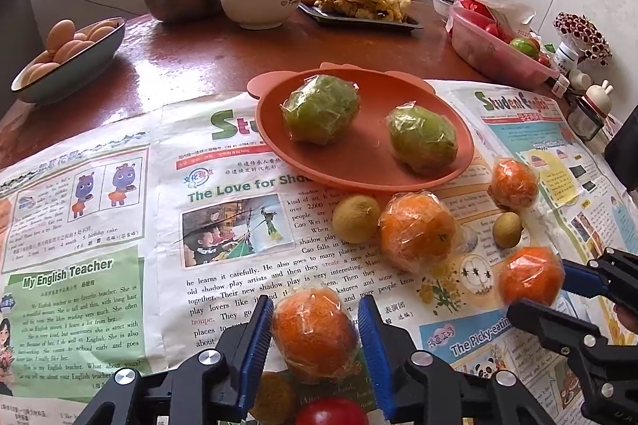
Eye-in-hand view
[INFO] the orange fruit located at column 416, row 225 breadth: 0.038 meters
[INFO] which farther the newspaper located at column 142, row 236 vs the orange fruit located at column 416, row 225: the newspaper
